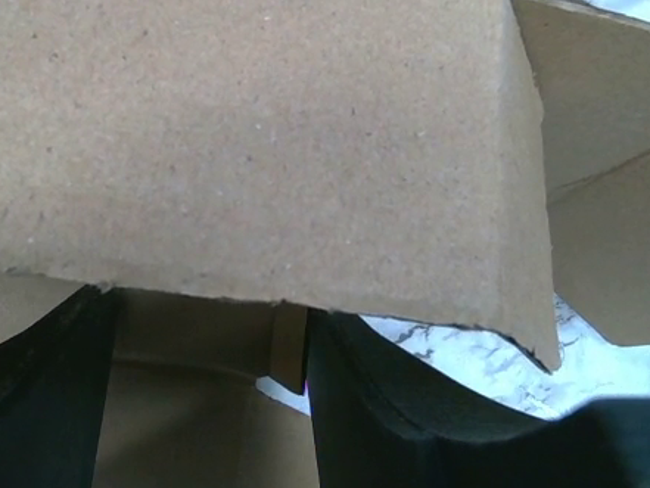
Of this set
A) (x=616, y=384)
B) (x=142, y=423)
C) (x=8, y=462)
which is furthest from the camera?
(x=616, y=384)

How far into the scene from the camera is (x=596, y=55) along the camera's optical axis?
0.395ft

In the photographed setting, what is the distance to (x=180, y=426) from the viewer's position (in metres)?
0.16

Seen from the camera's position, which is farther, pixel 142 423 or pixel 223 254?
pixel 142 423

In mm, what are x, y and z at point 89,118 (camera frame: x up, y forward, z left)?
(16, 80, 31)

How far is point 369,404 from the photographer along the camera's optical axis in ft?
0.27

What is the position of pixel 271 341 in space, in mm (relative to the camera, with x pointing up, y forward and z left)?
(-25, 163, 14)

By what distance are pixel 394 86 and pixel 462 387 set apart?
4.3 centimetres

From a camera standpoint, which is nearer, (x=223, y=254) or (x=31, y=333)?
(x=223, y=254)

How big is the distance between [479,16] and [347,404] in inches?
2.51

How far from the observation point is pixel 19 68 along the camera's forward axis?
7.9cm

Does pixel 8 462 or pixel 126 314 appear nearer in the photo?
pixel 8 462

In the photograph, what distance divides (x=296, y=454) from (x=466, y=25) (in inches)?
4.37

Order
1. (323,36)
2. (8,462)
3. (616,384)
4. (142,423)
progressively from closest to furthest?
(8,462) < (323,36) < (142,423) < (616,384)

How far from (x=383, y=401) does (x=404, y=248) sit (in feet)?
0.07

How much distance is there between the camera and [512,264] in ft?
0.31

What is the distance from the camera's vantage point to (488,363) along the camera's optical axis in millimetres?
181

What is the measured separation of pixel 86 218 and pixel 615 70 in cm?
9.9

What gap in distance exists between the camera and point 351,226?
0.09 m

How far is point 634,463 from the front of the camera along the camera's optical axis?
0.04 m

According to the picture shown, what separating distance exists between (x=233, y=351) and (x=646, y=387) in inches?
4.72

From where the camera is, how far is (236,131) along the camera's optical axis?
0.09m

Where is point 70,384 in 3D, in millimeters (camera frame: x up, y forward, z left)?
(-23, 102, 42)
